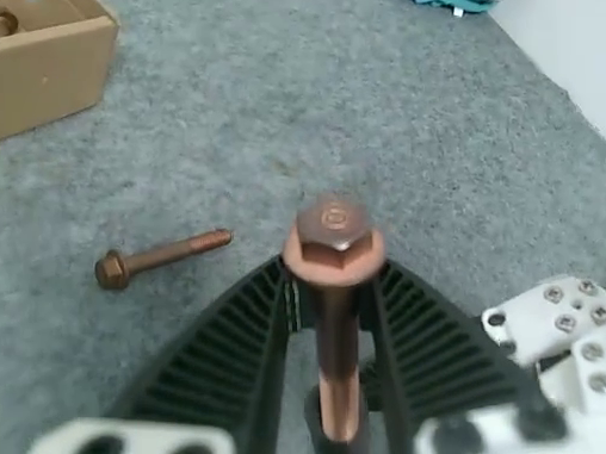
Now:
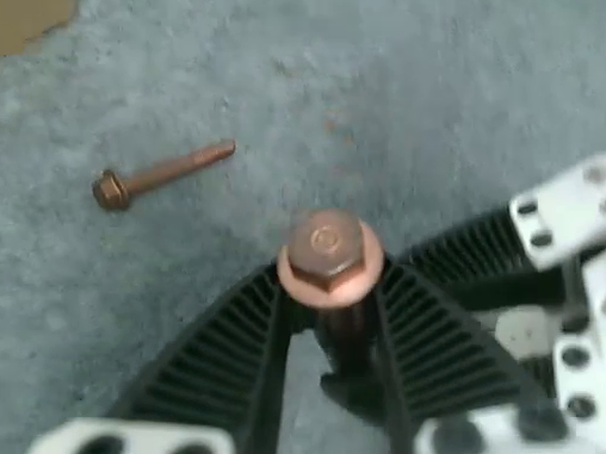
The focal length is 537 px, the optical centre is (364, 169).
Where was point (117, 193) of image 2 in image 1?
[119, 272]
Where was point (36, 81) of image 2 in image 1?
[55, 160]
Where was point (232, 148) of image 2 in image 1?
[228, 237]
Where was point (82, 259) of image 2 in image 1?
[75, 334]
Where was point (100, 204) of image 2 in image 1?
[100, 282]
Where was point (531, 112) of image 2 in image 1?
[506, 223]
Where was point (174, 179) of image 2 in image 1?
[171, 262]
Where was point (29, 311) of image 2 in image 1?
[18, 382]
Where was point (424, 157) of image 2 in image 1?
[404, 259]
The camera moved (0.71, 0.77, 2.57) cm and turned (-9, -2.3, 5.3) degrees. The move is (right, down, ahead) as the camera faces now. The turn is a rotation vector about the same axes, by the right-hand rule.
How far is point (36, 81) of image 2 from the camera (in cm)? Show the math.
Same point in image 1: (55, 160)
Lens distortion: small
With the camera's turn undone = (55, 160) rotated by (9, 2.3, -5.3) degrees = (77, 103)
Shift in x = 77 - 36 = 41 px
Pixels from centre = 77 - 364 = -287 px
Depth = (focal length * move right - pixels from centre * move ahead) / shift = (537 * 0.71 - (-287) * 2.57) / 41 = (381.27 - (-737.59)) / 41 = 1118.86 / 41 = 27.3 cm
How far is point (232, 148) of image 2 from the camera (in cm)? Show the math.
Same point in image 1: (228, 237)
Lens distortion: small
With the camera's turn undone = (228, 237) rotated by (9, 2.3, -5.3) degrees = (255, 163)
Shift in x = 255 - 232 = 23 px
Pixels from centre = 255 - 364 = -109 px
Depth = (focal length * move right - pixels from centre * move ahead) / shift = (537 * 0.71 - (-109) * 2.57) / 23 = (381.27 - (-280.13)) / 23 = 661.4 / 23 = 28.8 cm
